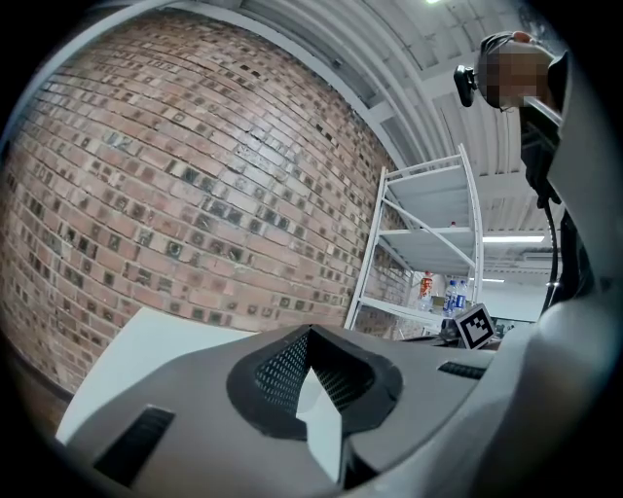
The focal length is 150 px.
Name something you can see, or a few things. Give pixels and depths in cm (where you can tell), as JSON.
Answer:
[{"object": "brick wall", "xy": [195, 175], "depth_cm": 39.5}, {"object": "white table", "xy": [121, 355]}]

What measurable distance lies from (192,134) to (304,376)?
2.367 ft

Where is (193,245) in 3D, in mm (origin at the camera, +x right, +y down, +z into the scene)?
(-386, -5, 405)

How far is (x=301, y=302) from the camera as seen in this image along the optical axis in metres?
0.651

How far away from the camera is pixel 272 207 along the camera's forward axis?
0.566 metres

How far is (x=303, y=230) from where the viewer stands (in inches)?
25.69

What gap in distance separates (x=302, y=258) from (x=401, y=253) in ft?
2.881

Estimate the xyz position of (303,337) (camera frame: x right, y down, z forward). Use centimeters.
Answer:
(-0.5, 6.1, 8.9)

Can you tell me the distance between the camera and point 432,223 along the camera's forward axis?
1.182 metres

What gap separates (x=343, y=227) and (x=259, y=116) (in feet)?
2.281

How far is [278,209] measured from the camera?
22.99 inches

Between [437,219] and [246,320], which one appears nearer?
[246,320]

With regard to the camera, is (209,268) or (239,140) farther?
(239,140)

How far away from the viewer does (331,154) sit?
0.754 metres

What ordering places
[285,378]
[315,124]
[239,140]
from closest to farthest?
[285,378] < [239,140] < [315,124]

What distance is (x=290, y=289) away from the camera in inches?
24.32

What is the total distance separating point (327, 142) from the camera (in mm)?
738

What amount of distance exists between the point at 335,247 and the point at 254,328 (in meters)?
0.540
